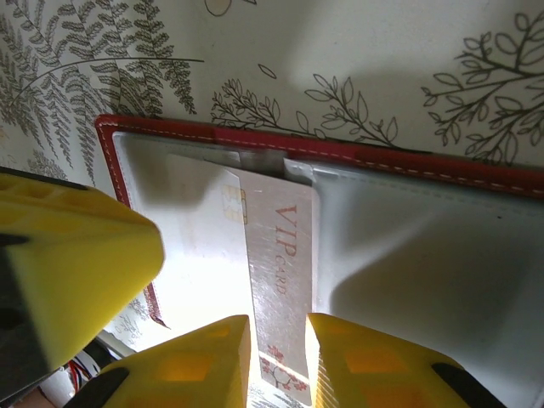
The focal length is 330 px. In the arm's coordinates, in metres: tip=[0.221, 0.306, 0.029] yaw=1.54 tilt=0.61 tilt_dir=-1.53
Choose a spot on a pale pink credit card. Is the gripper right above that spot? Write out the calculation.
Pale pink credit card: pixel (285, 256)
Going straight down, the gripper lands at: (304, 300)
Error right in the picture ≈ -0.006 m
Error up in the picture ≈ 0.015 m
Picture right, in the arm's axes = (cos(yaw), sin(yaw)) = (cos(1.54), sin(1.54)) = (0.031, 1.000)
Picture up, in the arm's axes = (-sin(yaw), cos(yaw)) = (-1.000, 0.031)
Move = error right × picture right + error up × picture up = -0.006 × (0.031, 1.000) + 0.015 × (-1.000, 0.031) = (-0.015, -0.006) m
New position = tip + move = (0.221, 0.306) + (-0.015, -0.006) = (0.206, 0.300) m
Length of the move = √((-0.015)² + (-0.006)²) = 0.016 m
Lined up (within 0.02 m)? 0.016 < 0.02, so yes
